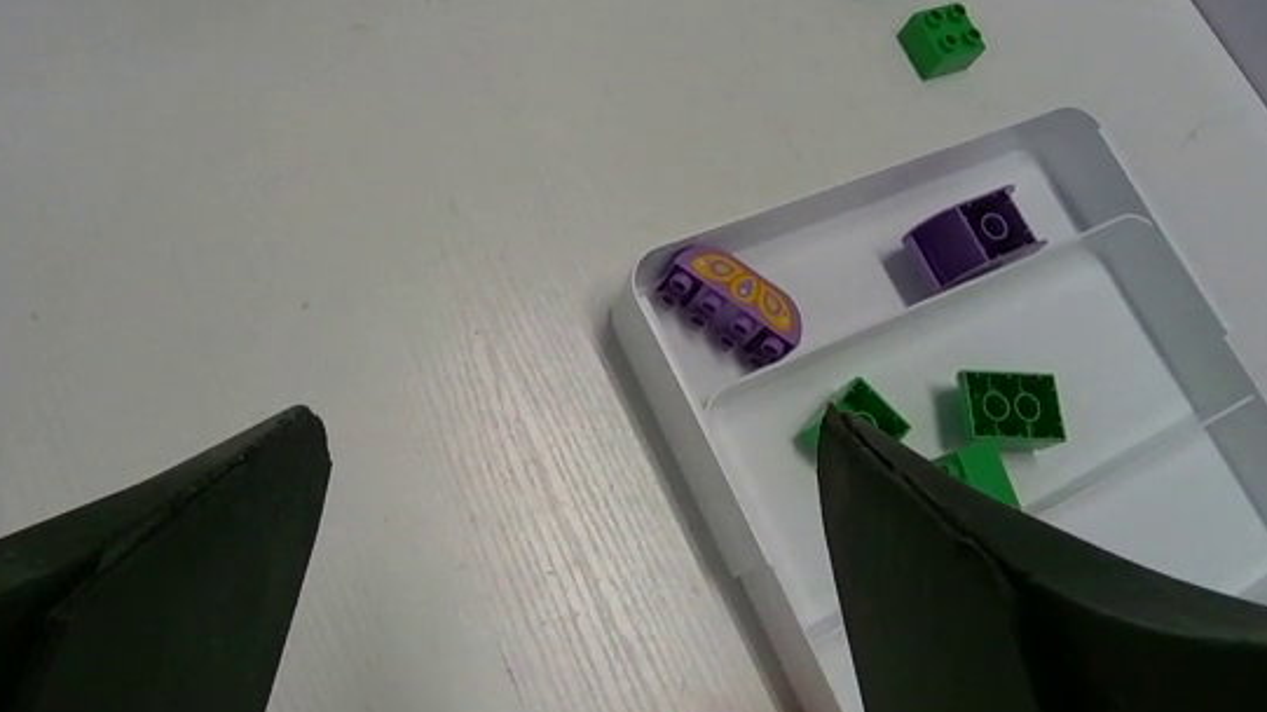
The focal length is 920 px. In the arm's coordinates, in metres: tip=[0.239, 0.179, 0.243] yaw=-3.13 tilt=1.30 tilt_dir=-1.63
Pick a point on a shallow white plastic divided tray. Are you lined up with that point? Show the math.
Shallow white plastic divided tray: at (1179, 469)
Going straight down, the gripper lands at: (457, 601)
Error right in the picture ≈ 0.343 m
Error up in the picture ≈ 0.070 m
Picture right, in the arm's axes = (cos(yaw), sin(yaw)) = (cos(-3.13), sin(-3.13)) = (-1.000, -0.012)
Picture up, in the arm's axes = (-sin(yaw), cos(yaw)) = (0.012, -1.000)
Move = error right × picture right + error up × picture up = 0.343 × (-1.000, -0.012) + 0.070 × (0.012, -1.000) = (-0.342, -0.074) m
New position = tip + move = (0.239, 0.179) + (-0.342, -0.074) = (-0.103, 0.105) m
Distance to move = √((-0.342)² + (-0.074)²) = 0.350 m
Lined up (within 0.02 m)? 0.350 ≥ 0.02, so no
